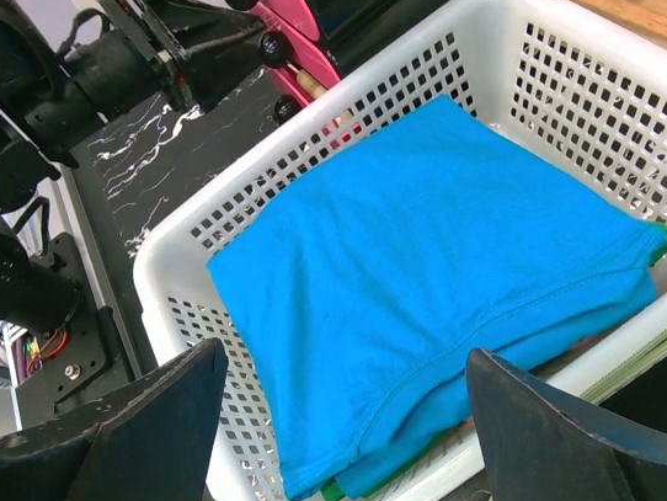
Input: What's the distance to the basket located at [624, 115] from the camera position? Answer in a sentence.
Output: From the viewpoint of this photo, the basket located at [624, 115] is 30 centimetres away.
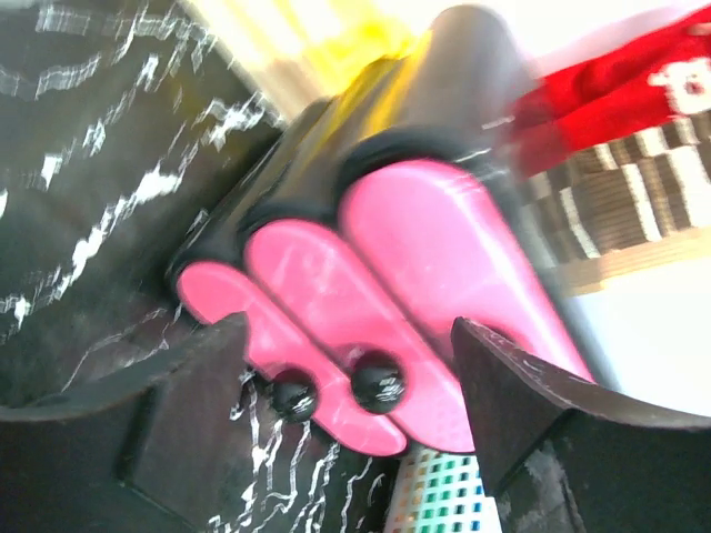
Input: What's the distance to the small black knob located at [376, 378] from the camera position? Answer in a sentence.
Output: From the viewpoint of this photo, the small black knob located at [376, 378] is 20 centimetres away.
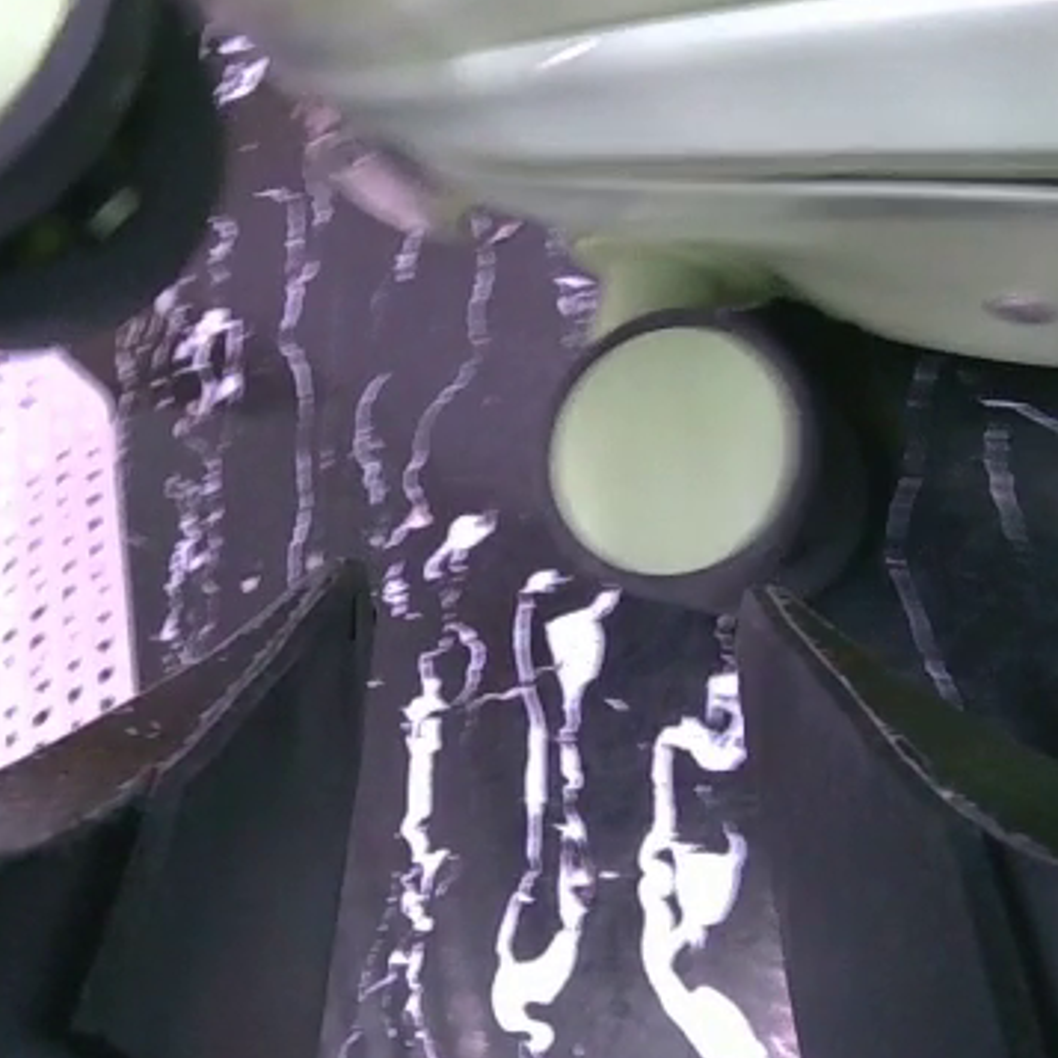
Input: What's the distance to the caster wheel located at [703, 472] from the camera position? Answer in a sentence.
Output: From the viewpoint of this photo, the caster wheel located at [703, 472] is 21 centimetres away.
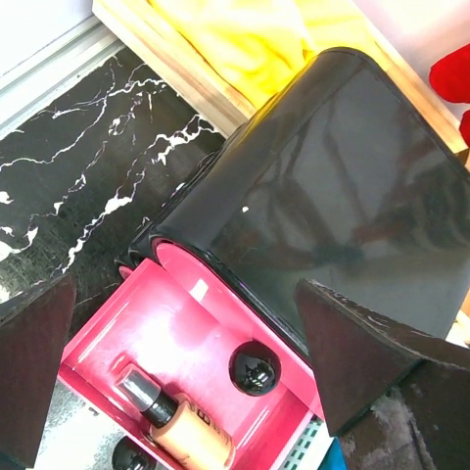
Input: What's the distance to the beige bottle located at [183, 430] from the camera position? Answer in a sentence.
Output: From the viewpoint of this photo, the beige bottle located at [183, 430] is 25 centimetres away.
